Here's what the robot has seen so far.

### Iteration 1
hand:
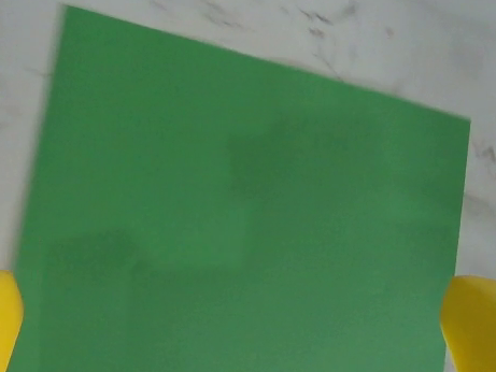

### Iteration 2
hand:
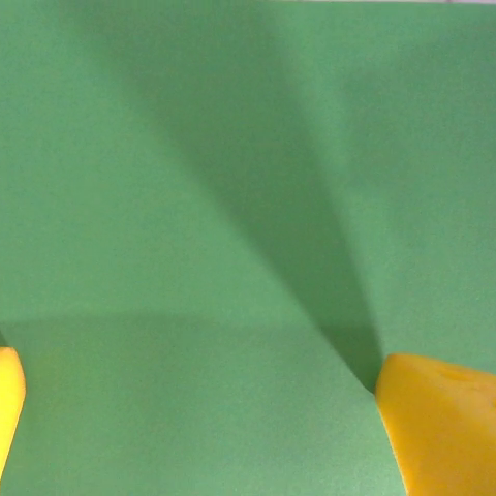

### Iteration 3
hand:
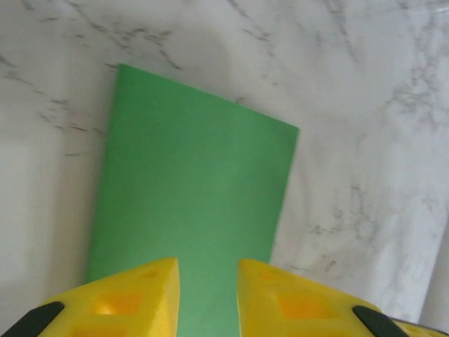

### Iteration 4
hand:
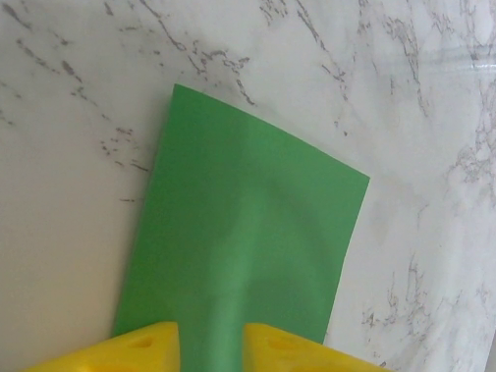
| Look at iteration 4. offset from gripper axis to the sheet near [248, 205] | 0.9 cm to the right, 2.7 cm up |
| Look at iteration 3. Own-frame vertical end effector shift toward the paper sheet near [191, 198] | up |
